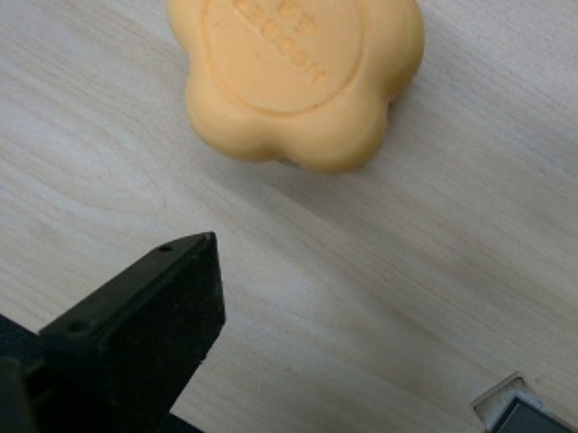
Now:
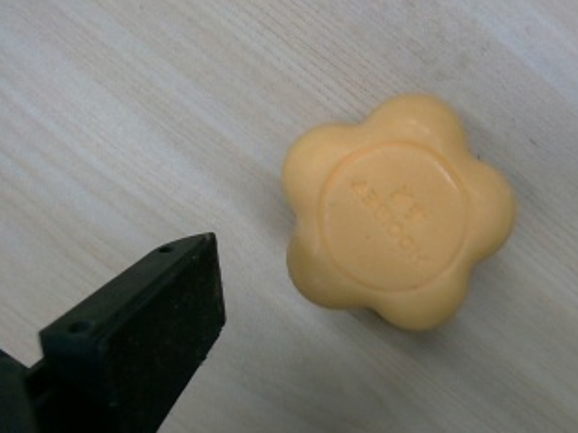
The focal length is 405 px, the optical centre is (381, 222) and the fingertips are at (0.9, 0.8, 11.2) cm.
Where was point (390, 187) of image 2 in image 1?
[275, 0]
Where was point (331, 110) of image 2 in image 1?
out of view
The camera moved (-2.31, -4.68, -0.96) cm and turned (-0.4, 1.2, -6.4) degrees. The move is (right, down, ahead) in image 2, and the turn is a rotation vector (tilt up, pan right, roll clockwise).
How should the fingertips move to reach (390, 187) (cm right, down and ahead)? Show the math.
In image 1: (275, 0)
Lens distortion: small
With the camera's turn undone = (275, 0) rotated by (0.4, -1.2, 6.4) degrees = (291, -16)
Disparity in y = -16 - 187 = -203 px
Pixels from centre = -16 - 222 = -238 px
Depth = (focal length · move down - pixels from centre · move ahead) / disparity = (405 · (-4.68) - (-238) · (-0.96)) / (-203) = (-1895.4 - 228.48) / (-203) = -2123.88 / (-203) = 10.5 cm
Right of the camera = (x - centre x) · depth / focal length = (390 - 381) · 10.5 / 405 = 0.2 cm
Down from the camera = (y - centre y) · depth / focal length = (187 - 222) · 10.5 / 405 = -0.9 cm
From the fingertips = (right, down, depth) - fingertips = (0.2, -0.9, 10.5) - (0.9, 0.8, 11.2) = (-0.7, -1.7, -0.7) cm
Would closing now pinch that exact spot? no
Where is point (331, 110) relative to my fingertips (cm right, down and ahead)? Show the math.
In image 1: out of view, so can't triangulate
Depth ≈ 13.4 cm
Right of the camera = (x - centre x) · depth / focal length = (331 - 381) · 13.4 / 405 = -1.7 cm
Down from the camera = (y - centre y) · depth / focal length = (110 - 222) · 13.4 / 405 = -3.7 cm
From the fingertips = (right, down, depth) - fingertips = (-1.7, -3.7, 13.4) - (0.9, 0.8, 11.2) = (-2.6, -4.5, 2.2) cm
Would closing now pinch that exact spot? no
